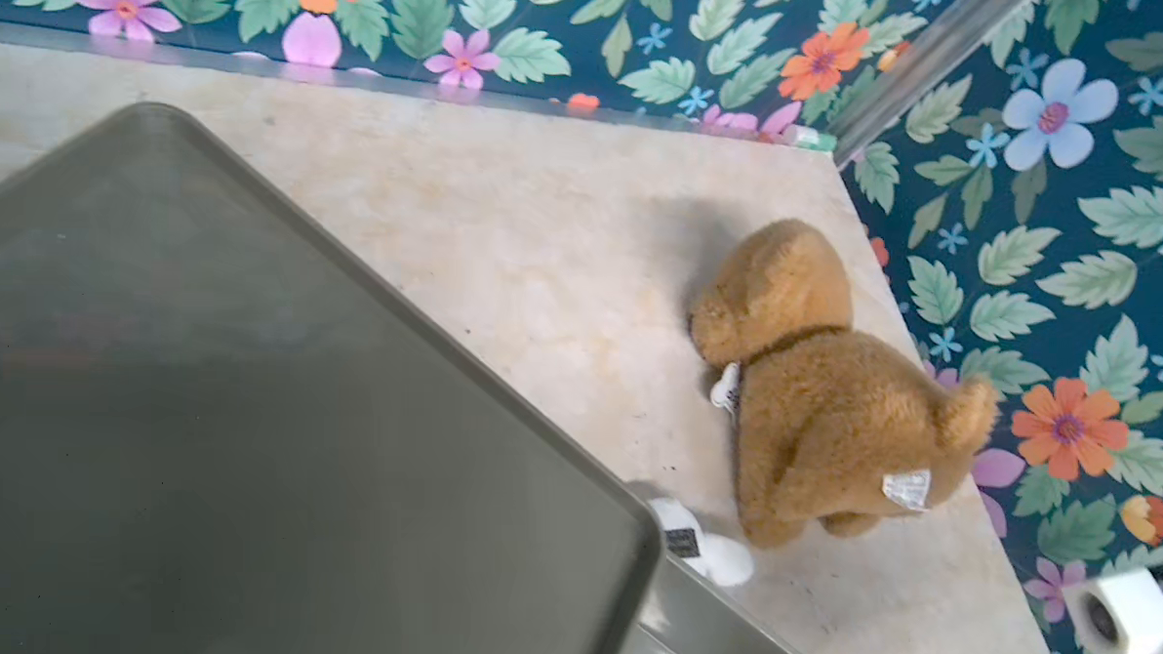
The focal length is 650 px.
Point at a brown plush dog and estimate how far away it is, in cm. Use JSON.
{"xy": [846, 418], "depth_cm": 42.3}
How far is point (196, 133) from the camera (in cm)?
18.8
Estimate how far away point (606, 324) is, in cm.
51.9
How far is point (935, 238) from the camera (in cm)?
70.2
